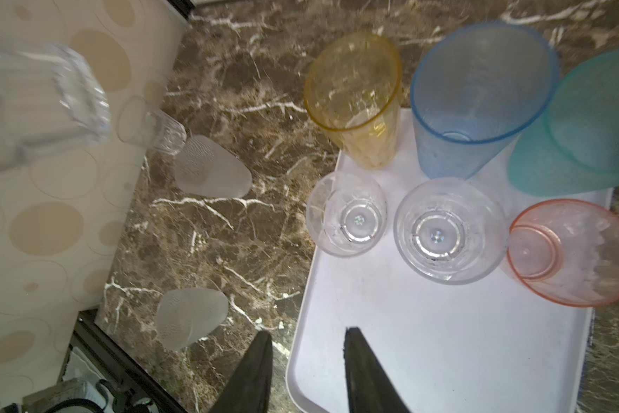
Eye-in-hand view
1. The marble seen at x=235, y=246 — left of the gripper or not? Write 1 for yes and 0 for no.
1
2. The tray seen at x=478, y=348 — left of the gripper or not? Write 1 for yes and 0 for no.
0
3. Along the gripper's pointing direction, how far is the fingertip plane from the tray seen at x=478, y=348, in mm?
To be level with the tray seen at x=478, y=348, the gripper must still advance 94 millimeters.
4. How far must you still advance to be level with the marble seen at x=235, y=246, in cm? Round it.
For the fingertips to be even with the marble seen at x=235, y=246, the arm must advance 27 centimeters.
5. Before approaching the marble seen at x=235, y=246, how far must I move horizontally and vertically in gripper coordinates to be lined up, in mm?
To line the gripper up with the marble seen at x=235, y=246 in its own frame, it should move 119 millimeters to the left and 146 millimeters down.
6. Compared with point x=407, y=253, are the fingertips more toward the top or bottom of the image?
The fingertips are closer to the bottom edge than point x=407, y=253.
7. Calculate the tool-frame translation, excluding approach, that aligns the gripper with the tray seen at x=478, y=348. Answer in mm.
The in-plane displacement from the gripper axis to the tray seen at x=478, y=348 amounts to 179 millimeters to the right and 146 millimeters down.
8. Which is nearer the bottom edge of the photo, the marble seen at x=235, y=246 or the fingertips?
The fingertips are closer to the bottom edge than the marble seen at x=235, y=246.
